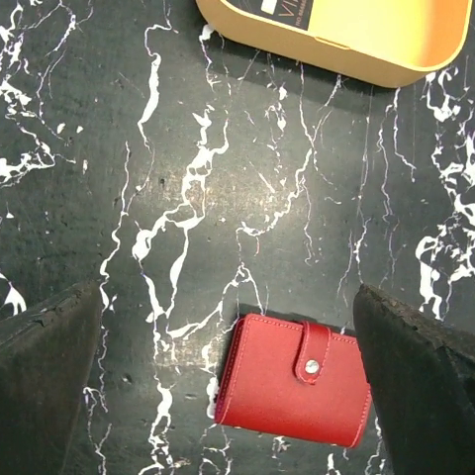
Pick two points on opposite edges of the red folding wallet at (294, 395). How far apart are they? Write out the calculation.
Actual size ≈ 7.8 cm
Endpoints: (287, 435), (308, 322)
Size in pixels = √((308 − 287)² + (435 − 322)²) = 115 px
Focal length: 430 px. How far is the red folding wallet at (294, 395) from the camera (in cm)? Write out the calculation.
Distance = focal length × actual size ÷ size in pixels = 430 × 7.8 ÷ 115 = 29.2 cm
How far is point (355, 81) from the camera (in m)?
0.321
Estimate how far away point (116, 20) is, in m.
0.284
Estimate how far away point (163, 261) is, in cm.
29.1
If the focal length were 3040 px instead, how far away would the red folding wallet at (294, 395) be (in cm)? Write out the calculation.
Distance = focal length × actual size ÷ size in pixels = 3040 × 7.8 ÷ 115 = 206.2 cm
